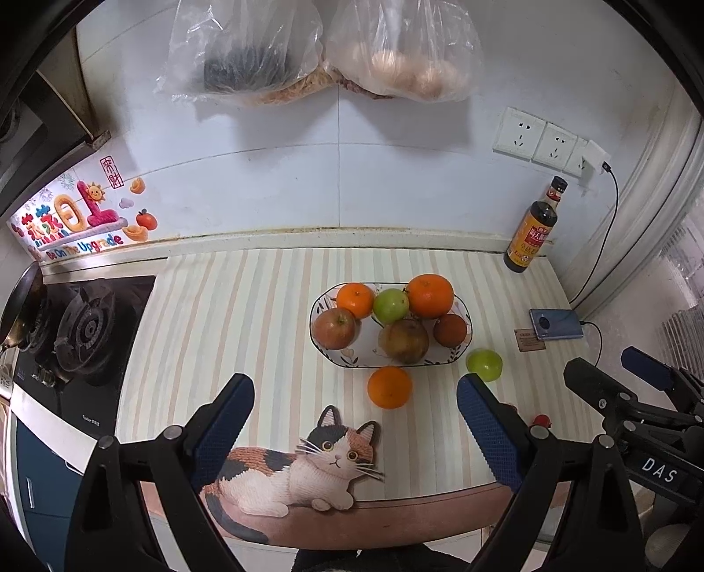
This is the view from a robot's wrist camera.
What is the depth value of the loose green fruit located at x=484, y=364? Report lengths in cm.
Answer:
38.8 centimeters
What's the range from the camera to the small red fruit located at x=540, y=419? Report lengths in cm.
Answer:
35.3 centimeters
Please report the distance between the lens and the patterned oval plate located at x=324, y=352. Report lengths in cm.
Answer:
41.0 centimeters
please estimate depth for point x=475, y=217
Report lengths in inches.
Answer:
20.2 inches
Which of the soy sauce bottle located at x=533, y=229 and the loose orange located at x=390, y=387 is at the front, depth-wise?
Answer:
The loose orange
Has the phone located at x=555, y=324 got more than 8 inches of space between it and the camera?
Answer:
Yep
